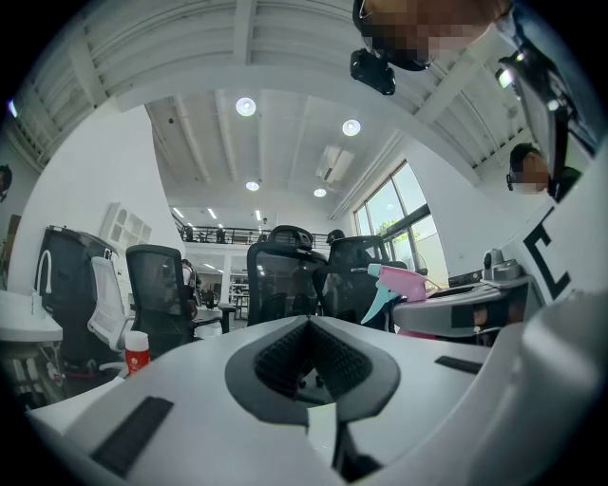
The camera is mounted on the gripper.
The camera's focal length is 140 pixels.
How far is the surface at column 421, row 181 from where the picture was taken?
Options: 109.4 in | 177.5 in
109.4 in
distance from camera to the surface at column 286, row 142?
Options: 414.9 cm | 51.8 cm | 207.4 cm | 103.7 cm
414.9 cm
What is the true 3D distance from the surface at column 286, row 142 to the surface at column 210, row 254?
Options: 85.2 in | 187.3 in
187.3 in
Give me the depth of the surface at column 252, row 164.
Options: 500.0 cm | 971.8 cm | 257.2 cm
500.0 cm
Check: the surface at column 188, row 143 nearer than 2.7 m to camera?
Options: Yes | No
No
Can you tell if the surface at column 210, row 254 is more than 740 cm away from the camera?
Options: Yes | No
No
